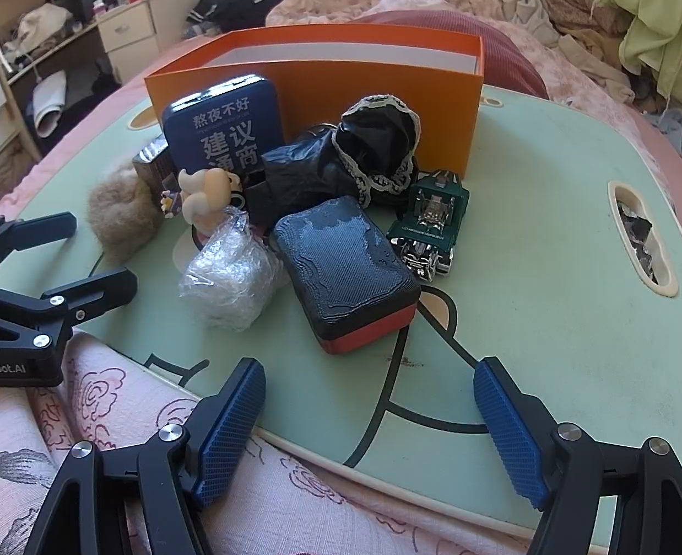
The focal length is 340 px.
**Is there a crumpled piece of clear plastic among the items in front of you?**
Yes, there is.

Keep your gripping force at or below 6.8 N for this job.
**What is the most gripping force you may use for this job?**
6.8 N

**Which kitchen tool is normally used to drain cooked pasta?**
A colander

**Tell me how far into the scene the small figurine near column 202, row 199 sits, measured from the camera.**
0.144 meters

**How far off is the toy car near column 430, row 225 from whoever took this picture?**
0.150 meters

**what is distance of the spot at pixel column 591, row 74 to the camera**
0.683 meters

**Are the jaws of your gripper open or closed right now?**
They are open.

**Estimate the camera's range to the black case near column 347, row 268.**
0.119 meters

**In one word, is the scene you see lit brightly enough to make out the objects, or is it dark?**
Bright

